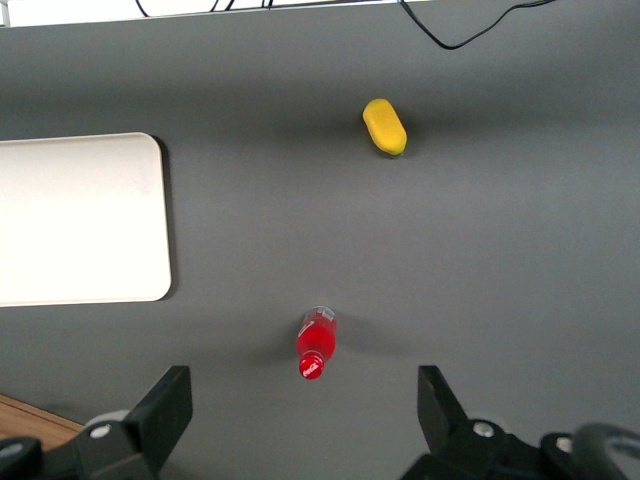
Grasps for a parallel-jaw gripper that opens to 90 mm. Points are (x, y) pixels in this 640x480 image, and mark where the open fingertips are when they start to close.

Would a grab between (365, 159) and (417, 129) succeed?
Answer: Yes

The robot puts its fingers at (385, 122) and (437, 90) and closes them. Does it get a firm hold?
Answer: No

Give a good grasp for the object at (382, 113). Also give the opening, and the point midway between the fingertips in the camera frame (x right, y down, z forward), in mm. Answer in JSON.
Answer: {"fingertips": [[365, 141], [402, 119]], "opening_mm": 63, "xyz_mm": [87, -163, 570]}

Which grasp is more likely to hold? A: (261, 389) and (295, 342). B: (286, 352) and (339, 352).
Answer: B

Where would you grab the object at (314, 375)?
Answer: [[292, 355], [332, 362]]

